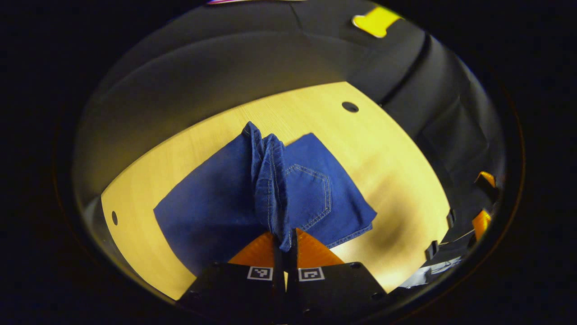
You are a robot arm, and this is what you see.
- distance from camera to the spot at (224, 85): 8.6 in
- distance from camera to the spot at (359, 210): 8.1 in
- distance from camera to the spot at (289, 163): 9.8 in
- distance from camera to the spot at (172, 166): 10.1 in
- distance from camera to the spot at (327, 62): 10.3 in
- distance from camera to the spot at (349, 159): 11.5 in
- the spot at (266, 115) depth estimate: 12.8 in
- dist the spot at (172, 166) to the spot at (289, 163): 10.7 in
